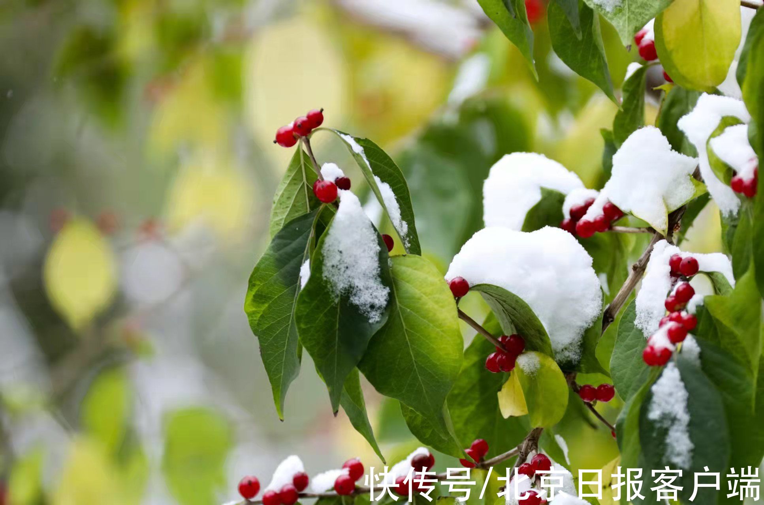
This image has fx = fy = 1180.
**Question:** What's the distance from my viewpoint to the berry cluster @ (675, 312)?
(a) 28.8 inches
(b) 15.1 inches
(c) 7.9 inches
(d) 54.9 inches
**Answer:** (b) 15.1 inches

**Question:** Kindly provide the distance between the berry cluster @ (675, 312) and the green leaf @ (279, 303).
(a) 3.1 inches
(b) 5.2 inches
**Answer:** (b) 5.2 inches

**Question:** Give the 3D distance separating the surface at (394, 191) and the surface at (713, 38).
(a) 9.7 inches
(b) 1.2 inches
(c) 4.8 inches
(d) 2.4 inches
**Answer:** (c) 4.8 inches

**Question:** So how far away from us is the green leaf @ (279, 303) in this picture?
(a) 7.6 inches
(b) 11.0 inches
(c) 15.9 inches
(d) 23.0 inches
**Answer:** (c) 15.9 inches

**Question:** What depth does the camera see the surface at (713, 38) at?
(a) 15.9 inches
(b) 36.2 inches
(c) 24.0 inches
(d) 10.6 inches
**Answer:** (a) 15.9 inches

